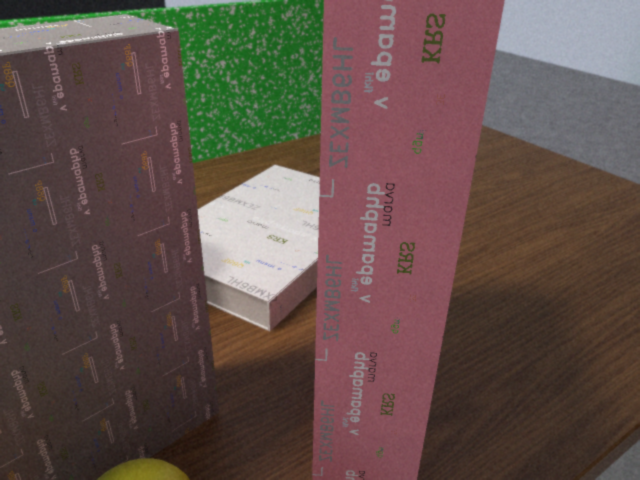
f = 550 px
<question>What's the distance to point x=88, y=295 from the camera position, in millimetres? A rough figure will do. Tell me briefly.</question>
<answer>Point x=88, y=295 sits about 289mm away.</answer>
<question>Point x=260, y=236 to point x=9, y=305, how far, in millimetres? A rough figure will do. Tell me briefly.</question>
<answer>approx 312mm</answer>
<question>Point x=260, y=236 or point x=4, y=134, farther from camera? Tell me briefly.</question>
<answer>Point x=260, y=236 is deeper.</answer>
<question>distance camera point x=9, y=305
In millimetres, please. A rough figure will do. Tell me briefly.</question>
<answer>Depth: 261mm.</answer>
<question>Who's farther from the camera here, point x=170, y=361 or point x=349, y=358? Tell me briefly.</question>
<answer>Probably point x=170, y=361.</answer>
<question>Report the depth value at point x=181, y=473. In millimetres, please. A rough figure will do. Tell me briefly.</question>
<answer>Looks like 305mm.</answer>
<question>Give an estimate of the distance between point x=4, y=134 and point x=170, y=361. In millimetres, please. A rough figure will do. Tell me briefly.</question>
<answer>About 175mm.</answer>
